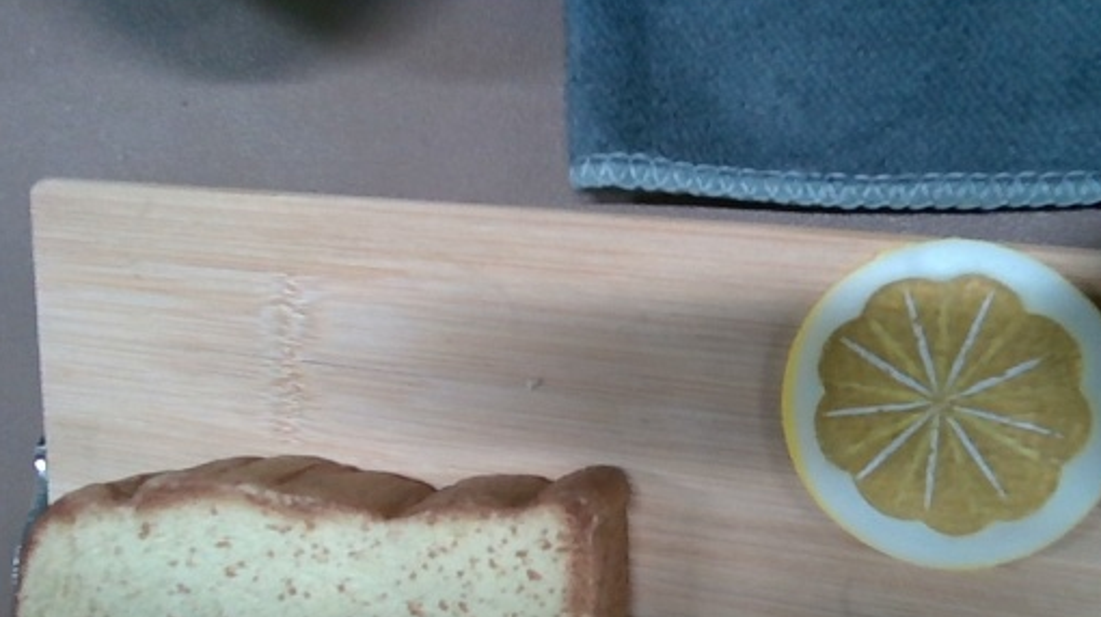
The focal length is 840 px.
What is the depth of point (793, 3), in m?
0.154
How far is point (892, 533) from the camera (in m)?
0.154
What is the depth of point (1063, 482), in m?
0.145
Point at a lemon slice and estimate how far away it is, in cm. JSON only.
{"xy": [959, 380], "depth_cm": 14.6}
